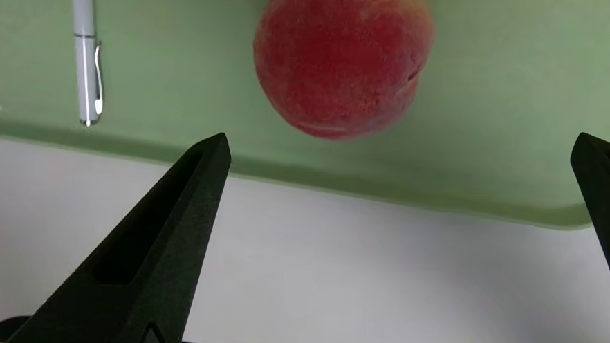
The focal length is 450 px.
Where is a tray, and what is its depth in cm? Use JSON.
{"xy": [502, 158], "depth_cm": 23.5}
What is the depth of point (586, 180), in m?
0.11
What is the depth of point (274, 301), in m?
0.29
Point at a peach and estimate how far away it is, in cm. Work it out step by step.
Position in the image: (343, 48)
Edges: (261, 17), (419, 76)
Apparent size = √((419 − 261)² + (76 − 17)²) = 169 px
Real size ≈ 6.2 cm
Depth = focal length × real size ÷ apparent size = 450 × 6.2 ÷ 169 = 16.5 cm
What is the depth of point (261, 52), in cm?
16.5
